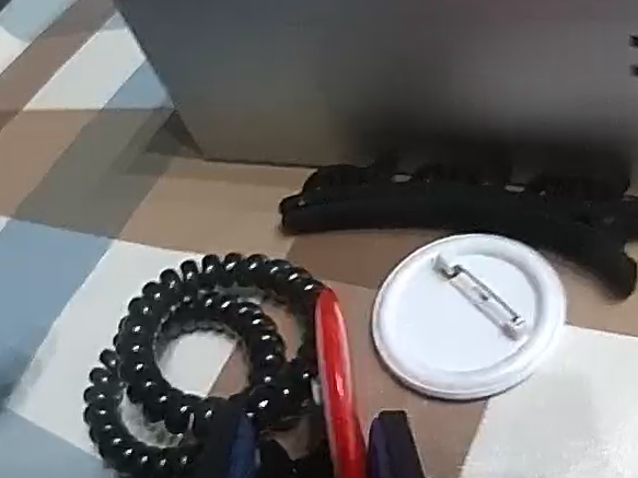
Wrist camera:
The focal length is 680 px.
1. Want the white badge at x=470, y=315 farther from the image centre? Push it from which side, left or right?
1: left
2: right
1
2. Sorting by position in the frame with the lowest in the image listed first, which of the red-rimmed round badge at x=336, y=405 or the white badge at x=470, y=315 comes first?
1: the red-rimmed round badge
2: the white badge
1
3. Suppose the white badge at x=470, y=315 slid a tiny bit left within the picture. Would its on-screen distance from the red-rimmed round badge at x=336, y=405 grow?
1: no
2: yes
1
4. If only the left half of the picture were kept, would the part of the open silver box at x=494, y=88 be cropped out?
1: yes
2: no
1
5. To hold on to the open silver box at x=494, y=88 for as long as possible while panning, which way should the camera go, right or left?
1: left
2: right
2
